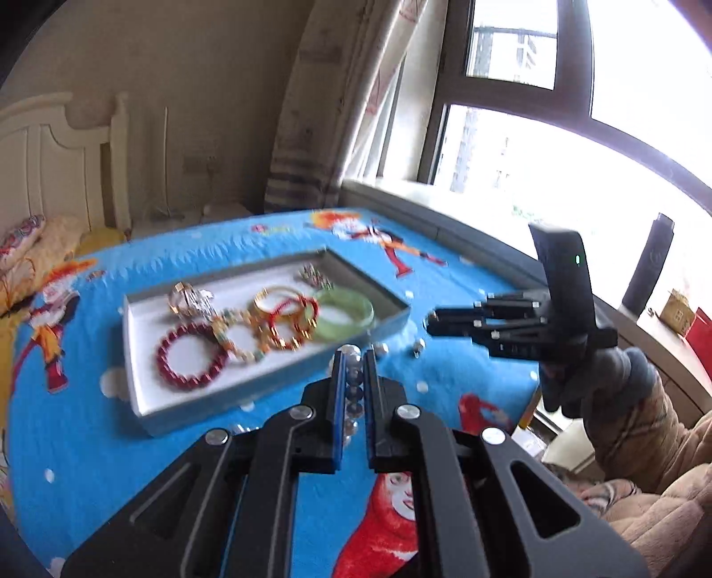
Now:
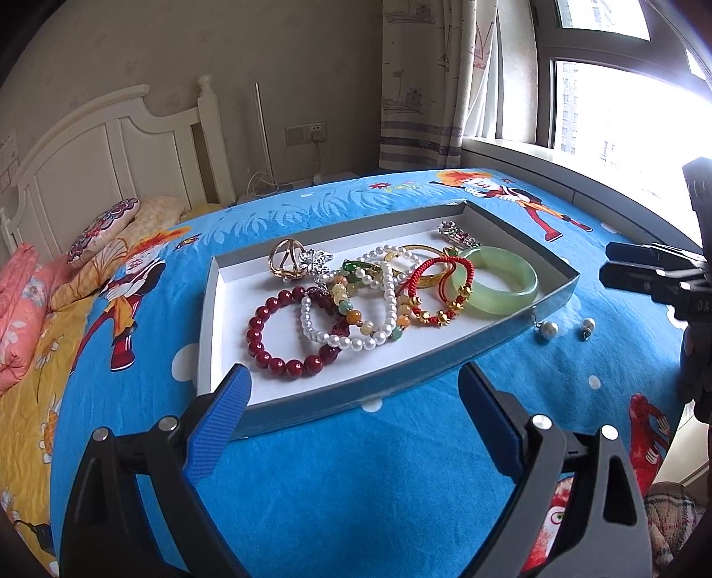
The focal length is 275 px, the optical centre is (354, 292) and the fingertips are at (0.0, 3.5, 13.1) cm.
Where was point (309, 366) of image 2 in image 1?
[203, 381]
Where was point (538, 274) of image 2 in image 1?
[375, 308]
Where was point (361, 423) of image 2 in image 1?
[242, 418]
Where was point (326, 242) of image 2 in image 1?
[211, 283]
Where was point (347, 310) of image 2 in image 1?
[223, 341]
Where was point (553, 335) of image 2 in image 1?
[385, 354]
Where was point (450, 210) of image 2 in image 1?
[311, 256]
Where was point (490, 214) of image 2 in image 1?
[344, 260]
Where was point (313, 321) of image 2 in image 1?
[202, 348]
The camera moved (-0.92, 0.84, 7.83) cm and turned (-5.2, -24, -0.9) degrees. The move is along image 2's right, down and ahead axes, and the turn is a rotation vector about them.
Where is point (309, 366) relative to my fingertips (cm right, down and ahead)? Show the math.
In image 1: (203, 381)
Lens distortion: too large to triangulate
Depth ≈ 15.9 cm
Right of the camera ≈ -2.7 cm
Down from the camera ≈ 4.4 cm
From the fingertips = (right, down, depth) - fingertips = (-2.7, 4.4, 15.9) - (0.0, 3.5, 13.1) = (-2.7, 0.9, 2.8) cm
Between the fingers? no
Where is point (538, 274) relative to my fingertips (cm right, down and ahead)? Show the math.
In image 1: (375, 308)
Lens distortion: too large to triangulate
Depth ≈ 21.9 cm
Right of the camera ≈ 17.4 cm
Down from the camera ≈ -1.7 cm
From the fingertips = (right, down, depth) - fingertips = (17.4, -1.7, 21.9) - (0.0, 3.5, 13.1) = (17.4, -5.2, 8.8) cm
Between the fingers? no
